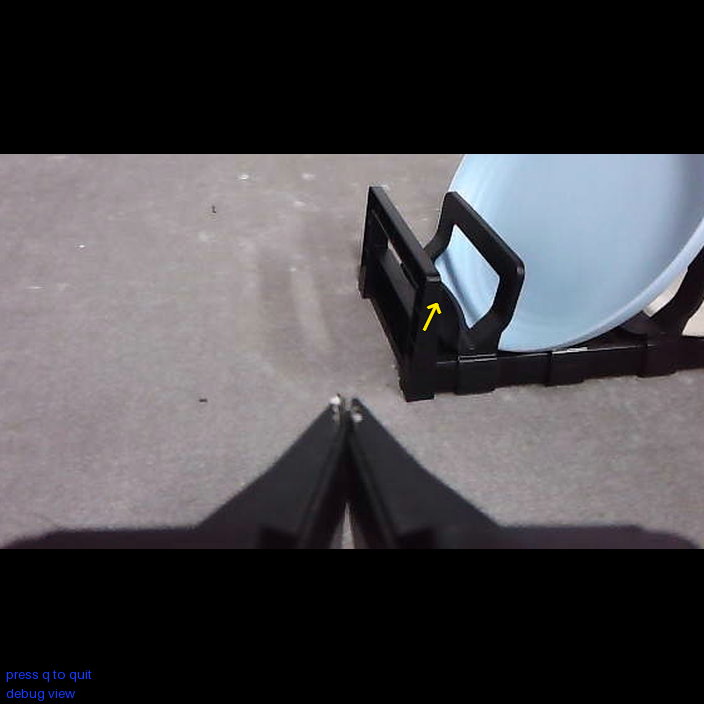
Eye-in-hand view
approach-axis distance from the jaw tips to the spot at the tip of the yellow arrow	5.9 in.
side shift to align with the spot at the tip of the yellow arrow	1.8 in right.
